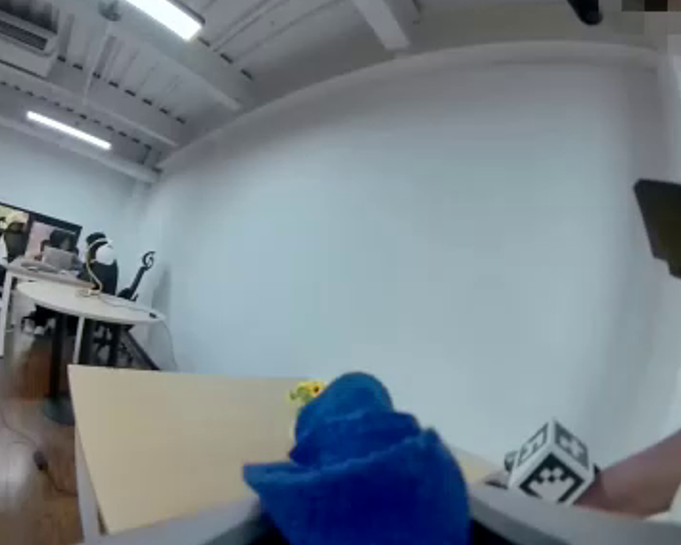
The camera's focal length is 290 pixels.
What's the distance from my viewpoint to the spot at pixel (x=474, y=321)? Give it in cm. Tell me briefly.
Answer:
I'd estimate 96 centimetres.
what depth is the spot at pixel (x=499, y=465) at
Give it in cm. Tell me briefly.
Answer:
Somewhere near 72 centimetres.
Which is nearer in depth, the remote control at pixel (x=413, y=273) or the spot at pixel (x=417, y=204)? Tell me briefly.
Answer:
I can't answer that: there isn't a remote control in the photo.
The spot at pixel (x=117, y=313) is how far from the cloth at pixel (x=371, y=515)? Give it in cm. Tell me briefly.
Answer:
approx 187 centimetres
